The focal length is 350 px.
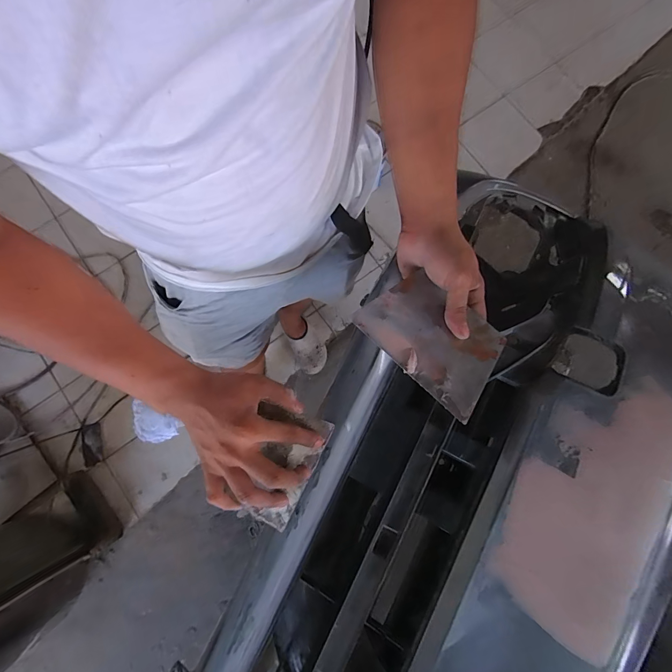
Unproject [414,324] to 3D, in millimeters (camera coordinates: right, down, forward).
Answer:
(78, -11, 351)

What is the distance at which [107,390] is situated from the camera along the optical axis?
132.6cm

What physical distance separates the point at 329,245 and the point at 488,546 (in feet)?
1.296

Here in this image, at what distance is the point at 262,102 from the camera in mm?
236

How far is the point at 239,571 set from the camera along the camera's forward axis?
1.192 metres

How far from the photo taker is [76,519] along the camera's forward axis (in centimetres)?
120.2

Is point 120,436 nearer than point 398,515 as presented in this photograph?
No

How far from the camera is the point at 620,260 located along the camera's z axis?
0.617 meters

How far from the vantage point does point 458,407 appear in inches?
13.05

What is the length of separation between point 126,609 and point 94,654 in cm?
15.3

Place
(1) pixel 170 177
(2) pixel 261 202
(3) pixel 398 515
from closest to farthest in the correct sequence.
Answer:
(1) pixel 170 177 < (2) pixel 261 202 < (3) pixel 398 515

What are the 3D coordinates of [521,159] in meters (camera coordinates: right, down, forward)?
(0.843, -0.804, 1.612)

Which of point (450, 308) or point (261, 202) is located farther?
point (450, 308)

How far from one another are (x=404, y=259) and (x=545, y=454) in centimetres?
26.1

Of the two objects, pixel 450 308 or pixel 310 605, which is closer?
pixel 450 308

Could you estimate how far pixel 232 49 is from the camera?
0.209 meters

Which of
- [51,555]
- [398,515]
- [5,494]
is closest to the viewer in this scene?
[398,515]

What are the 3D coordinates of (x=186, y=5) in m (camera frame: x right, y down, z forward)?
(-0.072, -0.158, 0.169)

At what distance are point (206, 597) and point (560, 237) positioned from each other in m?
1.446

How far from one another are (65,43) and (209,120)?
0.263 feet

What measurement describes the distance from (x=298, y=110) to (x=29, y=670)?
1.843 m

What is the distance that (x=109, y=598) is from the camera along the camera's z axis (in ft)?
3.931

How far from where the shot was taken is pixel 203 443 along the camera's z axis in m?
0.351
